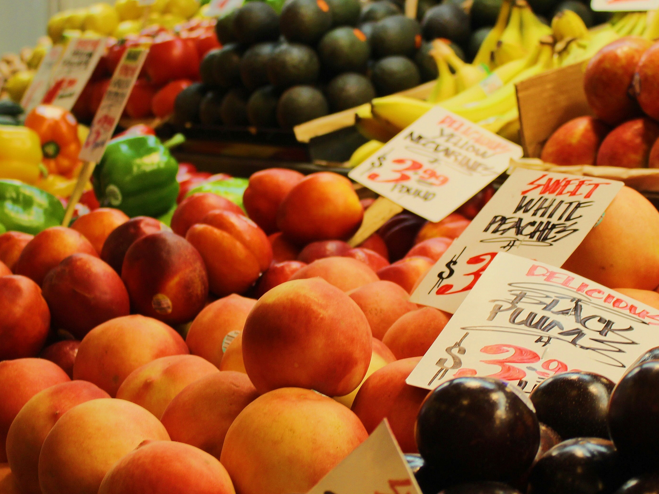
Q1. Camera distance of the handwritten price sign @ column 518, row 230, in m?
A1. approximately 0.814 m

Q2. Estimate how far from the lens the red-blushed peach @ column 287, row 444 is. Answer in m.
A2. approximately 0.629 m

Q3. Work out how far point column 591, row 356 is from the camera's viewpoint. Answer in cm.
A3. approximately 67.7 cm

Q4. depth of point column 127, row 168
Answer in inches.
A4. approximately 50.0 in

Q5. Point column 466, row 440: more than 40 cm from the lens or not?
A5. yes

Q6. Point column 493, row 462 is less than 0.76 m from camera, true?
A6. yes

